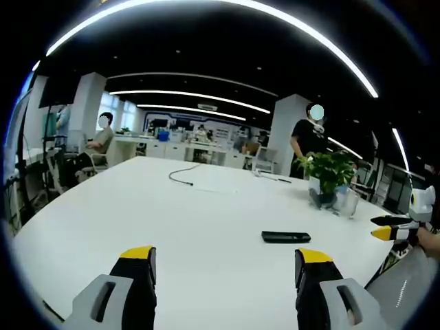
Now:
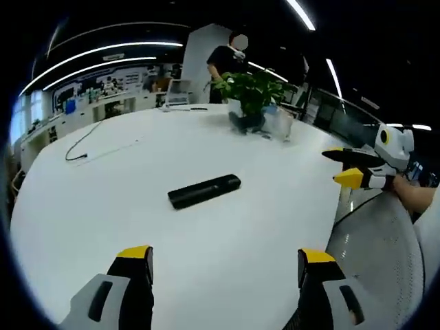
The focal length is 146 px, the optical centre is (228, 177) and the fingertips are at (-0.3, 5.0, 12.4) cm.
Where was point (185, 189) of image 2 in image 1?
[273, 233]
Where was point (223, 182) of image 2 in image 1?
[300, 236]
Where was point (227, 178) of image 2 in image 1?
[302, 234]
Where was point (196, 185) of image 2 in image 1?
[281, 233]
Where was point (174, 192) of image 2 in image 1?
[266, 232]
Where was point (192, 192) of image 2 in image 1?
[278, 236]
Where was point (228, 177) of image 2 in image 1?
[303, 234]
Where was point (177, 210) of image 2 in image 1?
[266, 245]
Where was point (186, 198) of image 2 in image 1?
[274, 238]
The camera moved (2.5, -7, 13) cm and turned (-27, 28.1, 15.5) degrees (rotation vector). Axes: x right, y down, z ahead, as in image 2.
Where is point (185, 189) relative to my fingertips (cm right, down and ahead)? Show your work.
Match in image 1: (273, 233)
Lens distortion: too large to triangulate
Depth by eye ≈ 26.5 cm
Right of the camera ≈ -8.0 cm
Down from the camera ≈ 2.2 cm
From the fingertips = (right, down, depth) - fingertips = (-8.0, 2.2, 26.5) - (-0.3, 5.0, 12.4) = (-7.7, -2.8, 14.1) cm
Between the fingers? no
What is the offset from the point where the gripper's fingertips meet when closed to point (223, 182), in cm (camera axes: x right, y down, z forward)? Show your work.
Match in image 1: (300, 236)
Lens distortion: too large to triangulate
Depth by eye ≈ 29.8 cm
Right of the camera = (x - centre x) × depth / focal length = (223 - 228) × 29.8 / 146 = -1.0 cm
Down from the camera = (y - centre y) × depth / focal length = (182 - 177) × 29.8 / 146 = 1.0 cm
From the fingertips = (right, down, depth) - fingertips = (-1.0, 1.0, 29.8) - (-0.3, 5.0, 12.4) = (-0.7, -4.0, 17.4) cm
Between the fingers? no
